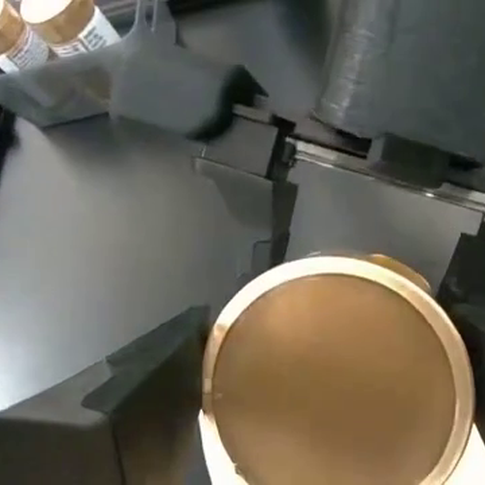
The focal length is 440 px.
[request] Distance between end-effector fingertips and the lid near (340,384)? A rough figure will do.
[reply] about 0.02 m
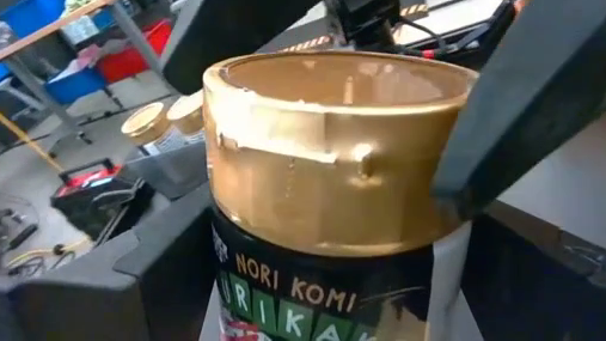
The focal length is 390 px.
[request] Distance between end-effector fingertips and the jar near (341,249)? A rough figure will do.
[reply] about 0.04 m
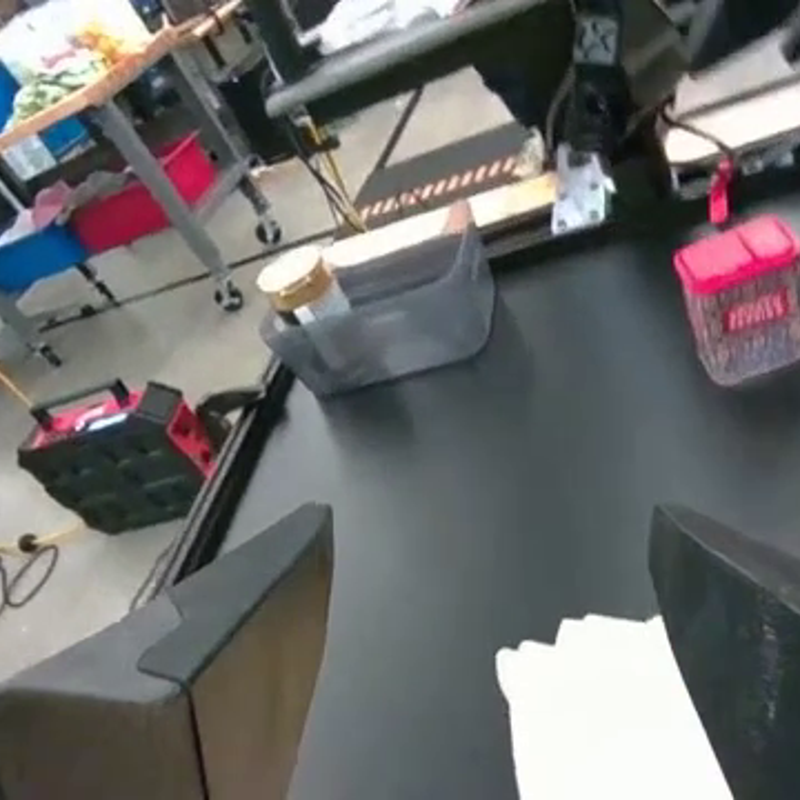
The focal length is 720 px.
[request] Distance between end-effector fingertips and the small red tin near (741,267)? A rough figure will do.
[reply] about 0.37 m
